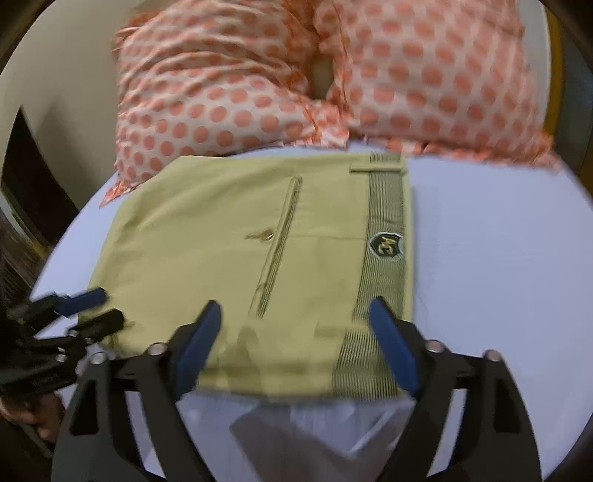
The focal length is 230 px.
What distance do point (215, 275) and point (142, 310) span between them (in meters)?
0.075

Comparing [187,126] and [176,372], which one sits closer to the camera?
[176,372]

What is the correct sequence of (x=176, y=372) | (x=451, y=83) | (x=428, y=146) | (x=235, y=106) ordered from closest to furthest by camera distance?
(x=176, y=372) → (x=451, y=83) → (x=428, y=146) → (x=235, y=106)

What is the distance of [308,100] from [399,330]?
393 millimetres

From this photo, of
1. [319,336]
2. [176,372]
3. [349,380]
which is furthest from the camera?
[319,336]

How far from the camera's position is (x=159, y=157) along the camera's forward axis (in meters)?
0.330

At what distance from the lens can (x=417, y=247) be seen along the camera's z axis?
6.58 inches

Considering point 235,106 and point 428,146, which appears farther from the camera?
point 235,106

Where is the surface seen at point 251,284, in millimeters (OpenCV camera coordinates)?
(-30, 30, 153)

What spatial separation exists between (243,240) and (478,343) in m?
0.196

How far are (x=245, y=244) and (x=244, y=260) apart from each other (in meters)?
0.017

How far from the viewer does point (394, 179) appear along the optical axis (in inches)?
6.91

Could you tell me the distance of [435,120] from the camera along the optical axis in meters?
0.225

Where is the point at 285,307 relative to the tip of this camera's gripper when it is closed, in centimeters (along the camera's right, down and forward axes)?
(-0.7, 0.4, 0.8)

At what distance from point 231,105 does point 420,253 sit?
0.326 m

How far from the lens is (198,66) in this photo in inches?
11.16

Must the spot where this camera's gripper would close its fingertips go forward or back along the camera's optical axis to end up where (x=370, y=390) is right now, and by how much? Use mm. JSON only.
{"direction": "back", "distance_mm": 34}

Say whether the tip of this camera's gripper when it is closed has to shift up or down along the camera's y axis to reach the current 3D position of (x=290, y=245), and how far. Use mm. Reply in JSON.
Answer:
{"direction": "up", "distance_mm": 33}

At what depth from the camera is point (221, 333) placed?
13.2 cm

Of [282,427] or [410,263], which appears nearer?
[282,427]

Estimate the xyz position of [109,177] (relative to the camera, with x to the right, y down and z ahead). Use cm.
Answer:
(-72.8, -24.9, 64.2)

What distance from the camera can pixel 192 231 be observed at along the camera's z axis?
20.2cm

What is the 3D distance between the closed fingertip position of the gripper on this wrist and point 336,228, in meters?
0.066

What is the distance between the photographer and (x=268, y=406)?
0.112m

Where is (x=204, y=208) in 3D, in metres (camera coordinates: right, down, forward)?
(-0.090, -0.032, 0.213)

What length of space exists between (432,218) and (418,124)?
0.145 metres

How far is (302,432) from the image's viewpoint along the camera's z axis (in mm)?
98
